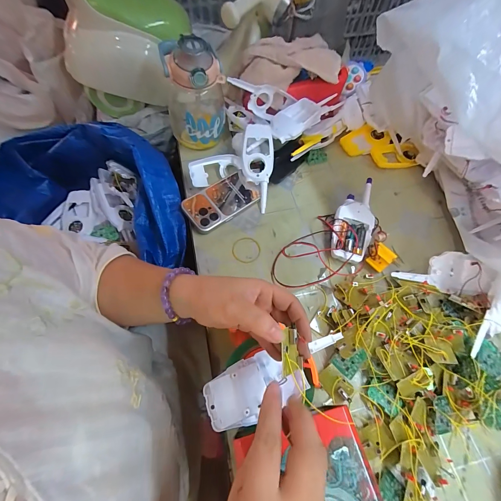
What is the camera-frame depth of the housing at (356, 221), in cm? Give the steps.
Edge pixels: (368, 178), (351, 262)
Real span parallel to the image plane ≈ 15.0 cm
Apparent span = √((368 - 351)² + (262 - 178)²) = 86 px
Focal length ≈ 270 px
Depth = focal length × real span / apparent span = 270 × 15.0 / 86 = 47.1 cm
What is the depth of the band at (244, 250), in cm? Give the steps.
Edge pixels: (231, 250), (260, 250)
Real span parallel to the image plane ≈ 5.0 cm
Apparent span = 260 - 231 = 29 px
Depth = focal length × real span / apparent span = 270 × 5.0 / 29 = 46.6 cm
